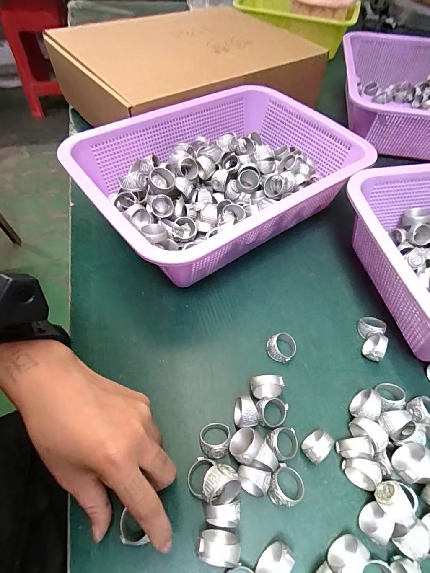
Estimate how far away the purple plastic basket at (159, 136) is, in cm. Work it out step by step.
Edges: (57, 152), (376, 160)
True span ≈ 38.5 cm
Span in pixels = √((376 - 57)² + (160 - 152)²) = 319 px
Focal length ≈ 300 px
Distance from the camera = focal length × true span / span in pixels = 300 × 38.5 / 319 = 36.2 cm
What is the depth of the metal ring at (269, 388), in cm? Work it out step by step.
Edges: (250, 387), (284, 387)
True span ≈ 2.9 cm
Span in pixels = 284 - 250 = 34 px
Distance from the camera = focal length × true span / span in pixels = 300 × 2.9 / 34 = 25.6 cm
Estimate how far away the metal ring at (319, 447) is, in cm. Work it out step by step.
Edges: (306, 457), (329, 434)
True span ≈ 2.5 cm
Span in pixels = √((329 - 306)² + (457 - 434)²) = 33 px
Distance from the camera = focal length × true span / span in pixels = 300 × 2.5 / 33 = 22.7 cm
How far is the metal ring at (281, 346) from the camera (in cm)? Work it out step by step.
Edges: (282, 332), (282, 364)
True span ≈ 3.0 cm
Span in pixels = 364 - 332 = 32 px
Distance from the camera = focal length × true span / span in pixels = 300 × 3.0 / 32 = 28.1 cm
